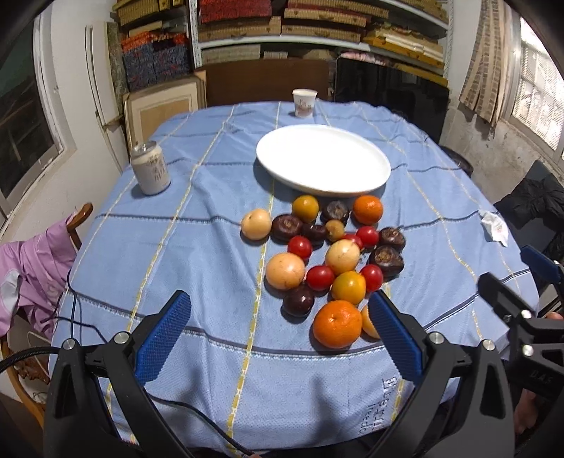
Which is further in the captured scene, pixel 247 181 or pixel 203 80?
pixel 203 80

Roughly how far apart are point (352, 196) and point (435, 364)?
0.29 metres

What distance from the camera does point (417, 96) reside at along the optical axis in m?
1.13

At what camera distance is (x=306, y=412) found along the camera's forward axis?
0.14 meters

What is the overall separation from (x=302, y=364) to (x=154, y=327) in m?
0.16

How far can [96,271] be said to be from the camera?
240mm

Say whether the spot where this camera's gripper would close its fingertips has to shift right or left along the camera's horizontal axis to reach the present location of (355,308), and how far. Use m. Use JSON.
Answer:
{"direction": "right", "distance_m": 0.073}

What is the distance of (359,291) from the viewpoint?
0.21 m

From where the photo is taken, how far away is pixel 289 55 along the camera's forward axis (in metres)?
1.12

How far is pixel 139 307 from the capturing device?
0.706 ft

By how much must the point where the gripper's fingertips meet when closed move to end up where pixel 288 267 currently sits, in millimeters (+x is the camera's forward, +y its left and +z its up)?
(96, -10, -2)

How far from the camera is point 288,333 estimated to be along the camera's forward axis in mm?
205

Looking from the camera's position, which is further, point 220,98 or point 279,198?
point 220,98

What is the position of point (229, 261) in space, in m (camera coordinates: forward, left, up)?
(0.263, 0.061, -0.036)

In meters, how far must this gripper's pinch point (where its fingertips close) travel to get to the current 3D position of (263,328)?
0.10

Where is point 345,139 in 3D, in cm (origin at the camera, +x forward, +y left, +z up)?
(45.1, -15.5, 21.3)

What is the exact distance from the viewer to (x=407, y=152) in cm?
47.0

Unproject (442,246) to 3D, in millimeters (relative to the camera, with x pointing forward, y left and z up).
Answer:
(274, -261, -23)

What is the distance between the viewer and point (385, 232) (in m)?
0.27

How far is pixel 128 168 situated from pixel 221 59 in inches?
47.26

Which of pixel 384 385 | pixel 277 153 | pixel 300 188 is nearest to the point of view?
pixel 384 385

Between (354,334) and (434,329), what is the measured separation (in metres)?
0.11

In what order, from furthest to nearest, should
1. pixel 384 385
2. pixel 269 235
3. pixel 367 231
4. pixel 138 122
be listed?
pixel 138 122
pixel 269 235
pixel 367 231
pixel 384 385

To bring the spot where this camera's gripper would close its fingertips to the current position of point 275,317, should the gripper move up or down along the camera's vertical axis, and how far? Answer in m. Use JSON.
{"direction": "down", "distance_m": 0.055}

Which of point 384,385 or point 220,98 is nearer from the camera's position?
point 384,385

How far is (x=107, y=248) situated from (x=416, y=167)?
2.148 feet

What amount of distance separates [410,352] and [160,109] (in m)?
1.65
